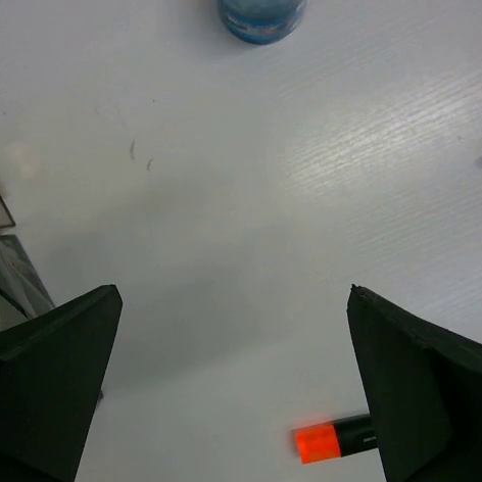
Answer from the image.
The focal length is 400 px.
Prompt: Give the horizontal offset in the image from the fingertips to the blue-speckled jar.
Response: right by 1.5 centimetres

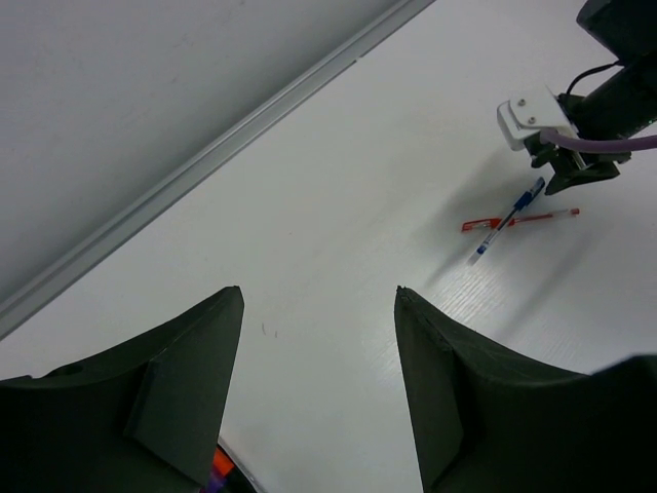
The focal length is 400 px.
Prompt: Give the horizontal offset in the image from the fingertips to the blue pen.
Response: right by 25.6 centimetres

